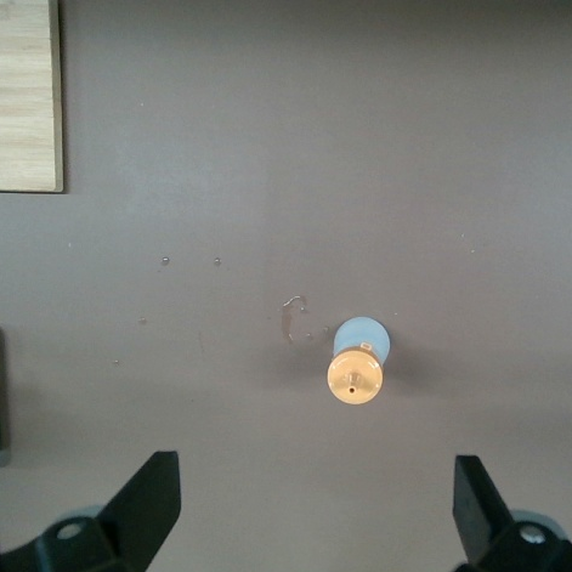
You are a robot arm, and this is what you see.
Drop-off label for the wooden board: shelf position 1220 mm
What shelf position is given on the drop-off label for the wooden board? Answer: 1220 mm
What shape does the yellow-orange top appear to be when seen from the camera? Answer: It looks round.
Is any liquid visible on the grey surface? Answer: Yes, there are a few drops of clear liquid on it.
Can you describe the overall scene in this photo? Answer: The camera looks down at a plain grey surface with a few drops of clear liquid on it and a small light blue object with a yellow-orange top. Part of a pale wooden board shows in the upper left corner. Two black gripper fingers reach in from the bottom corners.
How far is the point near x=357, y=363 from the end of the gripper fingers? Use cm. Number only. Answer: 28.4
